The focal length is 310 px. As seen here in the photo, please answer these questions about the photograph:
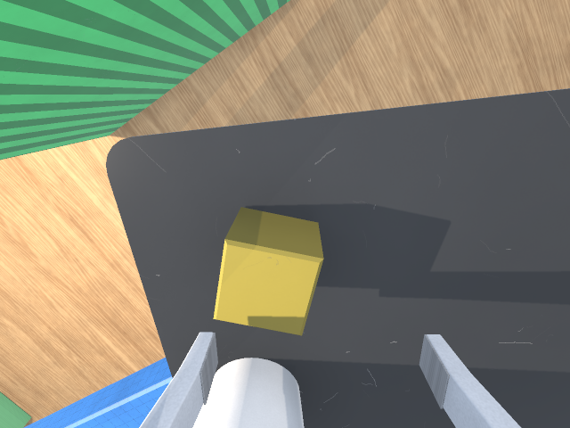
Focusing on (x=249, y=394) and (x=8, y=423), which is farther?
(x=8, y=423)

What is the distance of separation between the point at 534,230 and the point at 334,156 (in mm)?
104

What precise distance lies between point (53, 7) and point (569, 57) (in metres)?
1.10

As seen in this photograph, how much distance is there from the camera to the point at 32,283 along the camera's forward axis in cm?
112.5

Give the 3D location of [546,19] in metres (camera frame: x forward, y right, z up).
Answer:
(0.771, 0.650, 0.484)

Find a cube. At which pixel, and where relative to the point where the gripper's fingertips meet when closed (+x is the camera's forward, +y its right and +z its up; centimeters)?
(269, 271), offset (0.0, -1.9, 3.0)

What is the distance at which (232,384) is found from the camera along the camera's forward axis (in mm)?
168

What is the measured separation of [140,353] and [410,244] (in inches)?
53.32

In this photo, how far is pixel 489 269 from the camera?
15.9 cm

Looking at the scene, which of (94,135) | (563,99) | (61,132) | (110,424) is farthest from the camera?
(94,135)

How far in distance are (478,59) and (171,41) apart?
0.76 metres

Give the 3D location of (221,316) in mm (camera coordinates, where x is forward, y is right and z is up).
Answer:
(129, -26, -43)

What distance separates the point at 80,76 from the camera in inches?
18.68

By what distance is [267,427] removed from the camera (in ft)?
0.48

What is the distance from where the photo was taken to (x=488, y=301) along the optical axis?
0.17 metres

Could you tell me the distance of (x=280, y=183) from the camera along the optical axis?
0.15 m

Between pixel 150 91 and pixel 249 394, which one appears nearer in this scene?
pixel 249 394

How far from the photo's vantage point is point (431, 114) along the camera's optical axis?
13.3 cm
